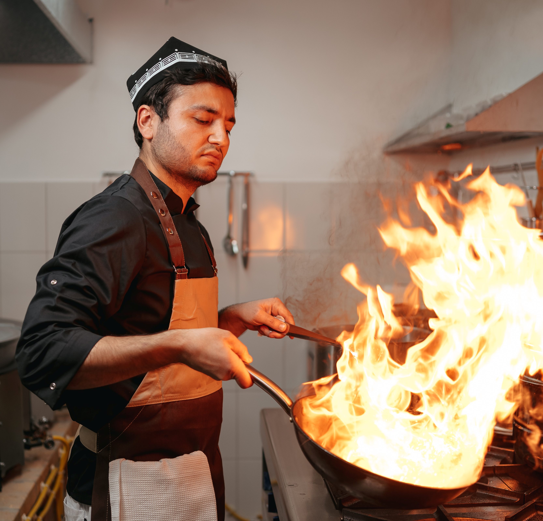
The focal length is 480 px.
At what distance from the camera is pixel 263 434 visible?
154cm

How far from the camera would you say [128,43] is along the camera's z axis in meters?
2.28

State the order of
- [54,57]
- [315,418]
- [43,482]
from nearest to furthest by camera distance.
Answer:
[315,418], [43,482], [54,57]

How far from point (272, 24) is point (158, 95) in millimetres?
1337

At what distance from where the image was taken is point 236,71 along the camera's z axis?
2.32 meters

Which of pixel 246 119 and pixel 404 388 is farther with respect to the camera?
pixel 246 119

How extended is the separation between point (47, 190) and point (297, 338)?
1395mm

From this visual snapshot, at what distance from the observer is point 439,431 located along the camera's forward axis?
1012 millimetres

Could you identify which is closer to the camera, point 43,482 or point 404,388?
point 404,388

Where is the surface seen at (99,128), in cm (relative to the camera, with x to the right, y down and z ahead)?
(-83, -63, 230)

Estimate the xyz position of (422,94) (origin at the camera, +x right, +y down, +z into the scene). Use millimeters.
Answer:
(748, -822, 2367)

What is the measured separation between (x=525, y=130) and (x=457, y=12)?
3.45 feet

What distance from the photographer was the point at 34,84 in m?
2.26

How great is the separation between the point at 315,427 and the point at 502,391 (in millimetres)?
501

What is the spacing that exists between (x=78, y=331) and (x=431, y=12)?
7.60 feet

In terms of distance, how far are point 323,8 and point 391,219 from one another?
1.08m

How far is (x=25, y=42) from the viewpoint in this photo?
84.5 inches

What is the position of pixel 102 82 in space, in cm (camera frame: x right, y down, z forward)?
(-81, -85, 229)

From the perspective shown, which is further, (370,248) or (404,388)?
(370,248)

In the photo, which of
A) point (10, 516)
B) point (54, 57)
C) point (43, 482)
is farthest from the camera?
point (54, 57)

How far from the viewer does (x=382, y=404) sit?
106cm

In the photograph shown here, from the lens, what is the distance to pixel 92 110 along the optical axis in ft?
7.52

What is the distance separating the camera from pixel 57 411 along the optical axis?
2.09 m
